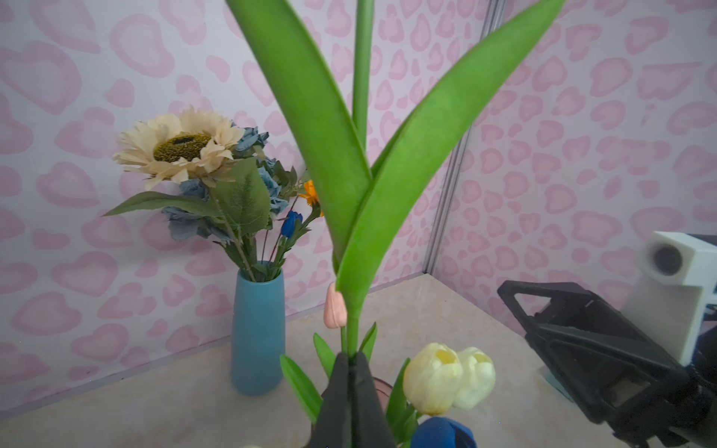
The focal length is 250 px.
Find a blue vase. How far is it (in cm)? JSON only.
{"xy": [257, 321], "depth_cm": 40.1}
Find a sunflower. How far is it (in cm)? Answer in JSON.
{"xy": [180, 148], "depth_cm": 21.5}
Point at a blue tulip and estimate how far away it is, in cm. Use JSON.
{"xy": [439, 433], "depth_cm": 13.9}
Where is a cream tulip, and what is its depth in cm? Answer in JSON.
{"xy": [434, 370], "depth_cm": 15.7}
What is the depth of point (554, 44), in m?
0.620
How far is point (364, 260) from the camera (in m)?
0.082
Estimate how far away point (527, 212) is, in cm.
70.5
